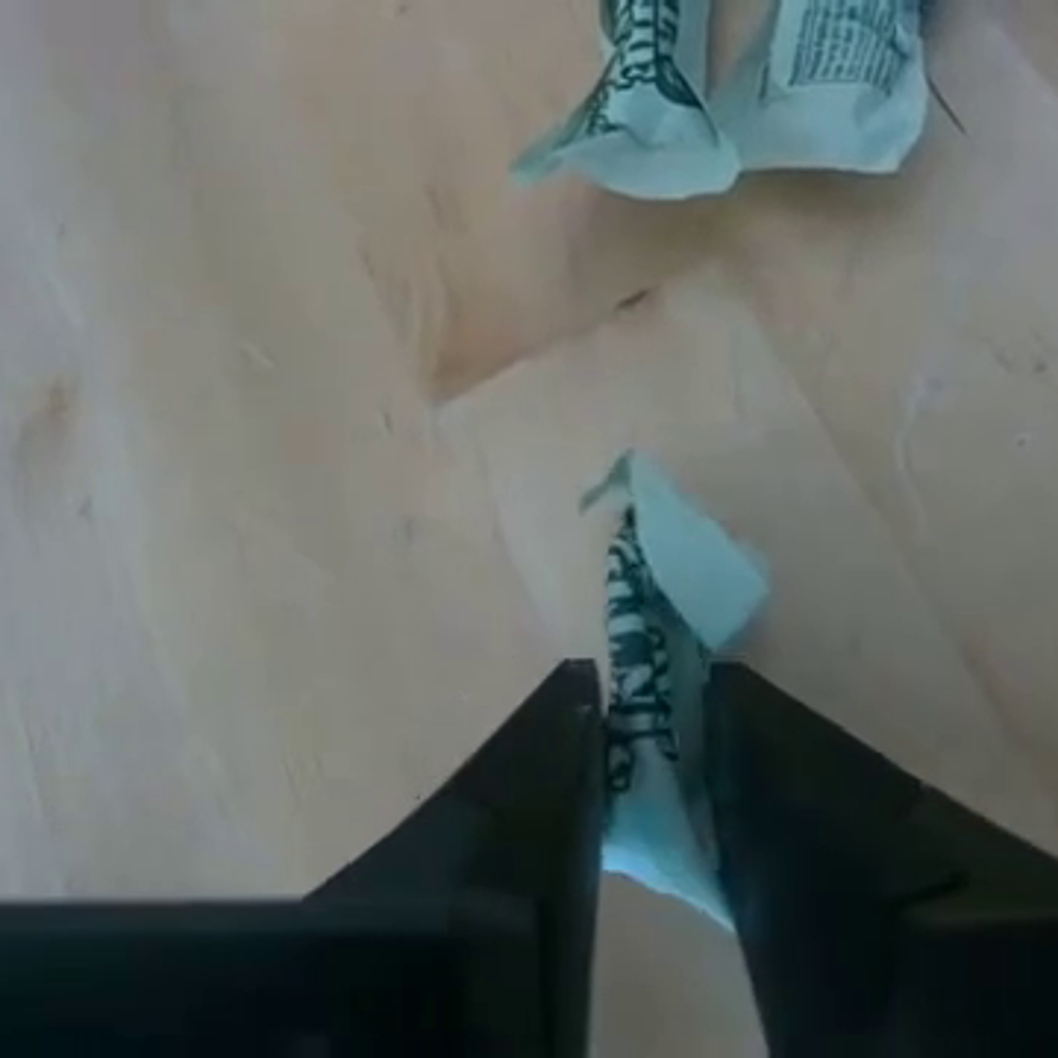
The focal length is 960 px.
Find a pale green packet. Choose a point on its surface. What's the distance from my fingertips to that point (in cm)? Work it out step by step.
Where the fingertips would meet: at (658, 704), depth ≈ 11.0 cm
Pale green packet: at (818, 104), depth ≈ 11.8 cm
Ahead = object depth - fingertip depth = 11.8 - 11.0 = 0.8 cm
Right of the fingertips ≈ 2.1 cm
Down from the fingertips ≈ -7.3 cm
Total distance = √(ahead² + right² + down²) = √(0.8² + 2.1² + (-7.3)²) = 7.6 cm
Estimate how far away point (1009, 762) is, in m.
0.103
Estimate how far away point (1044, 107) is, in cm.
11.9
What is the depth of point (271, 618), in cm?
12.9
